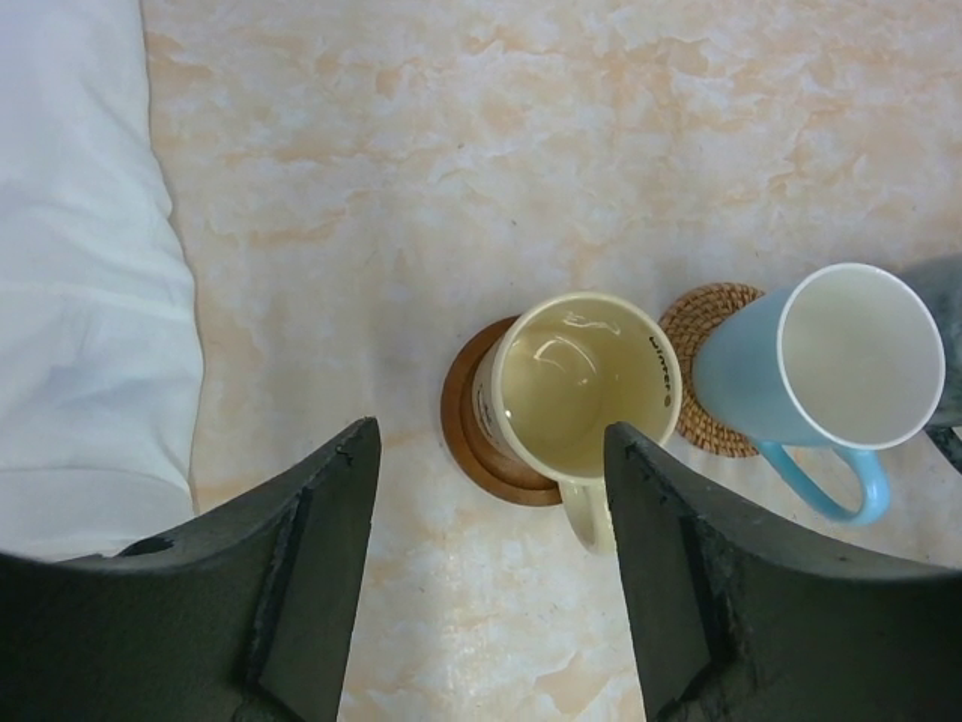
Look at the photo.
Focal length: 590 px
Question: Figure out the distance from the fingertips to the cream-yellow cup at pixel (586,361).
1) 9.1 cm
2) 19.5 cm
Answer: 2

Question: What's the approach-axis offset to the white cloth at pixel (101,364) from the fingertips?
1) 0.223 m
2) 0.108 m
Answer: 2

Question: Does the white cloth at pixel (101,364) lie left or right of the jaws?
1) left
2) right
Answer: 1

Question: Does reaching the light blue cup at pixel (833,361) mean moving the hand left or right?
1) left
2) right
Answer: 2

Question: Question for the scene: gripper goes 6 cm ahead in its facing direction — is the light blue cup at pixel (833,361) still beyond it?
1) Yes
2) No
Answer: 1

